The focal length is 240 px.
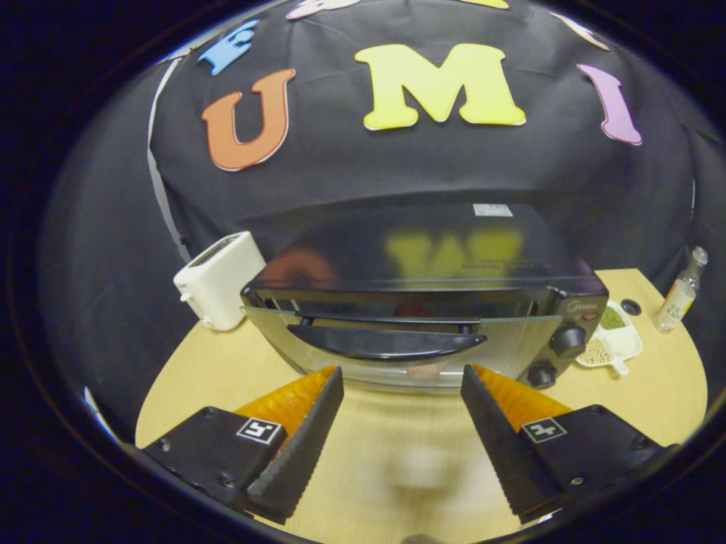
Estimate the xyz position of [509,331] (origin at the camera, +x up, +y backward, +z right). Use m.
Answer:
(-0.045, -0.134, 0.094)

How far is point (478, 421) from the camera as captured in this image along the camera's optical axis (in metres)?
0.092

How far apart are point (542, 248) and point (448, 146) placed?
14.77 inches

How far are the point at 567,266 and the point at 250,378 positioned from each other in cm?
45.7

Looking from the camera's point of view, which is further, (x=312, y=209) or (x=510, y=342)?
(x=312, y=209)

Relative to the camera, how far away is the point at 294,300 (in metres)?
0.209

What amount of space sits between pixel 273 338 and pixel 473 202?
1.576ft

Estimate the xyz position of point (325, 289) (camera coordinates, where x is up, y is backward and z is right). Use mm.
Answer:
(-15, -189, -30)

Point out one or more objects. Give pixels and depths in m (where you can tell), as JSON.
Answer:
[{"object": "toaster oven", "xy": [428, 302], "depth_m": 0.165}, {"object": "light wooden table", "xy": [216, 378], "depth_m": 0.340}, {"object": "bottle", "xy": [679, 294]}, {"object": "white toaster", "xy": [221, 279], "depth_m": 0.442}]

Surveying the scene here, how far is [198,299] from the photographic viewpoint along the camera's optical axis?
1.358ft

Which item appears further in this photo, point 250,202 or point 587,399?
point 250,202

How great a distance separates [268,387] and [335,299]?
0.257 meters

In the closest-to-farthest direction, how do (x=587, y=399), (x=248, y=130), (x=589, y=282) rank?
(x=589, y=282), (x=587, y=399), (x=248, y=130)

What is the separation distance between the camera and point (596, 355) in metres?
0.207

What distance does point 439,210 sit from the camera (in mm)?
315

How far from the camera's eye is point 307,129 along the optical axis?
464 millimetres

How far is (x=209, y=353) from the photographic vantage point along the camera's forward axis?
15.78 inches

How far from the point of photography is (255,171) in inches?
21.12
